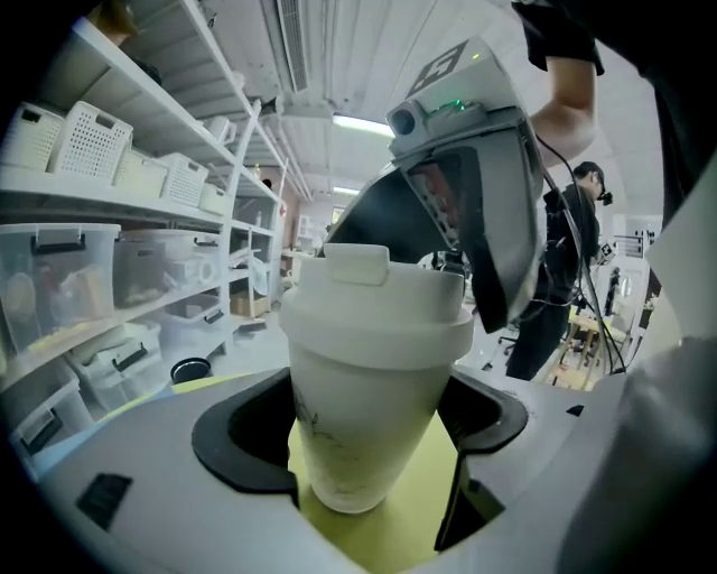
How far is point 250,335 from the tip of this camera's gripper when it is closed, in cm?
175.4

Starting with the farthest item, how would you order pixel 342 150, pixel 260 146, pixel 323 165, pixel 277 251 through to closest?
pixel 323 165, pixel 342 150, pixel 277 251, pixel 260 146

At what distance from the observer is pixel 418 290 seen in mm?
62

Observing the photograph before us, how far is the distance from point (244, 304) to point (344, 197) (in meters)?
4.12

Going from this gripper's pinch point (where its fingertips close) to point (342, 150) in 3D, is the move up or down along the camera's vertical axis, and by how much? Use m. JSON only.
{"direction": "up", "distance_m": 2.673}

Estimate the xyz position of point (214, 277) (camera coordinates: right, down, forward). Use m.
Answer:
(-0.934, -0.055, 0.858)

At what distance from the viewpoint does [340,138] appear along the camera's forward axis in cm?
237.3

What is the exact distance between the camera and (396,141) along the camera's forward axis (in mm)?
110

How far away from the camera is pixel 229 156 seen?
763 millimetres

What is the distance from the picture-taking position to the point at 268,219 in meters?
1.88

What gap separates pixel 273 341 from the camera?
4.792ft

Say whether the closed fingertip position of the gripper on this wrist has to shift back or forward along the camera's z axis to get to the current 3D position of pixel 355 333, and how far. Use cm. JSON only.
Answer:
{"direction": "back", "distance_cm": 5.2}

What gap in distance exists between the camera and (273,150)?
1350mm

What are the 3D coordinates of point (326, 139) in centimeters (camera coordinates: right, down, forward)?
(-66.7, -260.3, 242.1)

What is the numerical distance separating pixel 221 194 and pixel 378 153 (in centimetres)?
295.9

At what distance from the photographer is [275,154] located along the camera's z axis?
1.39 meters

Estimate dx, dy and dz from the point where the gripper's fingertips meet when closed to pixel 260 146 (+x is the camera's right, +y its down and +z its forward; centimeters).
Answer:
(-102.7, -143.1, 112.1)

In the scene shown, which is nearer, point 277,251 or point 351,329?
point 351,329

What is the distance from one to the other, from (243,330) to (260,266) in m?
0.66

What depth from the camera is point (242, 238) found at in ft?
5.45

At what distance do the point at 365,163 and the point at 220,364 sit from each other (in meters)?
4.01

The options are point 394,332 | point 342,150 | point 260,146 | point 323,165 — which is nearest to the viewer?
point 394,332

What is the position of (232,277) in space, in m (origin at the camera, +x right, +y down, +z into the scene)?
(-1.058, -0.070, 1.164)

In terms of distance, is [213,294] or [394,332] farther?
[213,294]

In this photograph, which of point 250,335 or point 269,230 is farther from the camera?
point 269,230

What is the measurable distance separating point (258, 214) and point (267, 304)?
1100 millimetres

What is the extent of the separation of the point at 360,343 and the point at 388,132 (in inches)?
101.37
